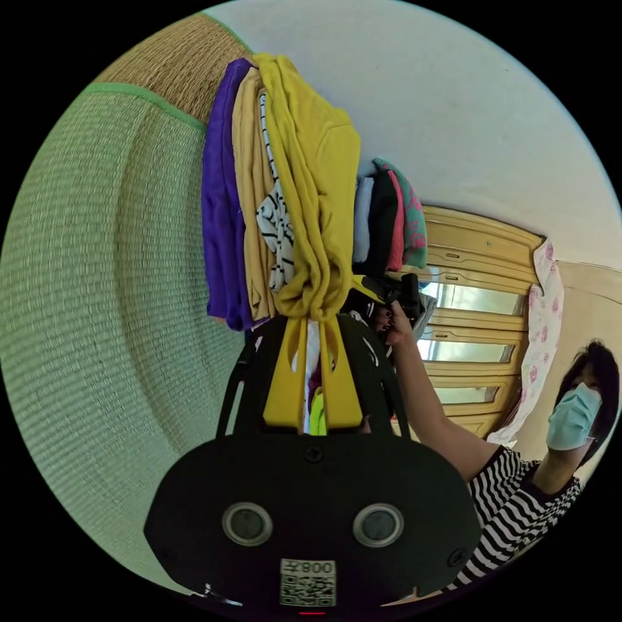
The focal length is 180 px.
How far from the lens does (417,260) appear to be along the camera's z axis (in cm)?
55.5

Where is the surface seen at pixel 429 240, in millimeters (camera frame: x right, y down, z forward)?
(523, -349, 685)

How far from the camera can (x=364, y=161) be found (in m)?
0.49

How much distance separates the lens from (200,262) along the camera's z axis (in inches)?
7.25

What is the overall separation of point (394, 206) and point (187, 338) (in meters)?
0.62

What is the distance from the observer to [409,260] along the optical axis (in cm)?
57.0

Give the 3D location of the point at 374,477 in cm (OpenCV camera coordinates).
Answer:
(1.8, 4.7, 4.0)

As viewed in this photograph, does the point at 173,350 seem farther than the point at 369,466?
Yes

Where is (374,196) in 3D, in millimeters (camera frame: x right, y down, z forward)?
(194, -385, 490)

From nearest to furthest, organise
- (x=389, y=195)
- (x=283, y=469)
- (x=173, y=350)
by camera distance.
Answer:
(x=283, y=469)
(x=173, y=350)
(x=389, y=195)

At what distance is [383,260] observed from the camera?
55.7 cm

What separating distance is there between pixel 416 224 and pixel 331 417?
0.63m

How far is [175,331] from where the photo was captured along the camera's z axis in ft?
0.54

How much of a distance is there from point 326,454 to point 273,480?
18mm

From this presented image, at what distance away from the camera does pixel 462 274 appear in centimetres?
68.1

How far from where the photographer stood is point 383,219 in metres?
0.50

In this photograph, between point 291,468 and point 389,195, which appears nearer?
point 291,468

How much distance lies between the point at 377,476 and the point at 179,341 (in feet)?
0.70

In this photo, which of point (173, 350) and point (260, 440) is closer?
point (260, 440)

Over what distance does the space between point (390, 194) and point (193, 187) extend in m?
0.56

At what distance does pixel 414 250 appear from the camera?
21.15 inches

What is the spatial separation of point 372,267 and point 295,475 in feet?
1.96

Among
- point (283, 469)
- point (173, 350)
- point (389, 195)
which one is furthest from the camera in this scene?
point (389, 195)
